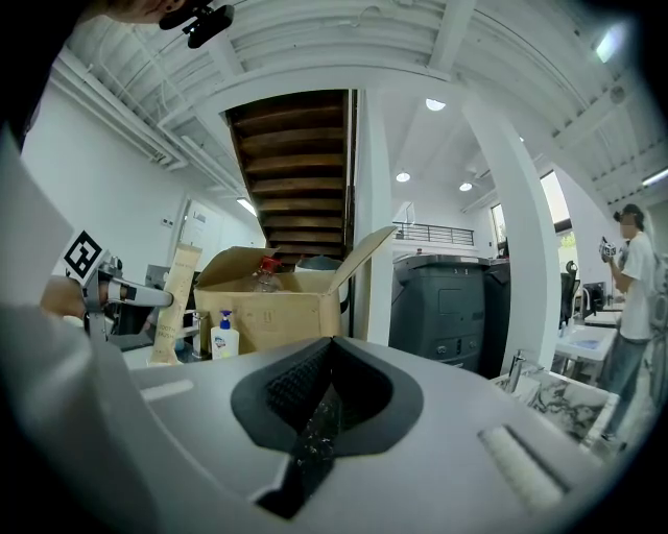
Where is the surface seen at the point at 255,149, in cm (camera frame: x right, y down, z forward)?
(-88.5, -124.9, 142.0)

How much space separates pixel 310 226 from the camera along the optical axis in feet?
7.087

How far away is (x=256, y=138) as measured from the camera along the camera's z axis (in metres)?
1.349

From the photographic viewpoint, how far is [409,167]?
14.042ft

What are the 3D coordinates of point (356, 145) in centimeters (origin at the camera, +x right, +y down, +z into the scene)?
(25.9, -142.3, 165.8)

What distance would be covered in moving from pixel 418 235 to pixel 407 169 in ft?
7.927

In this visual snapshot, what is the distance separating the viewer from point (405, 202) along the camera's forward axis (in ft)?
17.728

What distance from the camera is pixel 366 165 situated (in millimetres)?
896

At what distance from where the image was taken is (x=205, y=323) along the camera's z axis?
436 millimetres

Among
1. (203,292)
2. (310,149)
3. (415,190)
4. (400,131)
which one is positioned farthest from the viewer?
(415,190)

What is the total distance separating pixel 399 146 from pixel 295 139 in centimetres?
363.3

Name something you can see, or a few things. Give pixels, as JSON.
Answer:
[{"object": "person", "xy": [633, 281]}]

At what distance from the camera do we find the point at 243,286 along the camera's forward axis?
2.708 feet

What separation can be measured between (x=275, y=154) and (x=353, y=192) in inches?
44.20

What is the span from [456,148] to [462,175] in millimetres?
1306

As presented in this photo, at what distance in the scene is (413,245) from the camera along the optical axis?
5.442m

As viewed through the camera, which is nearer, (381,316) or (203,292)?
(203,292)

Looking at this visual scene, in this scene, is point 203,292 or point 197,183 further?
point 197,183
